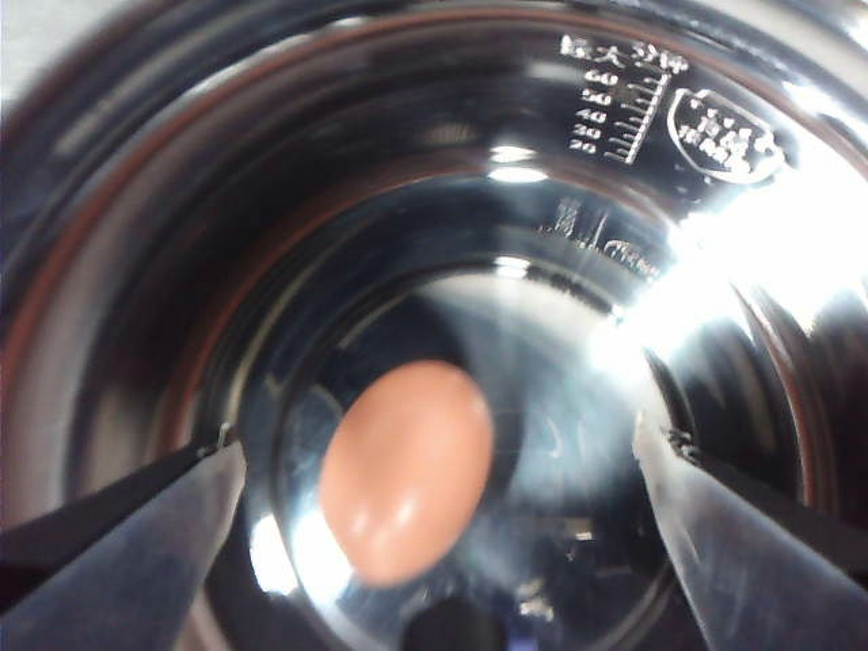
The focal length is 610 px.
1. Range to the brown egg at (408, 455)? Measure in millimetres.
147
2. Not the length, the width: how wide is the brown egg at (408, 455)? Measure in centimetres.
4.0
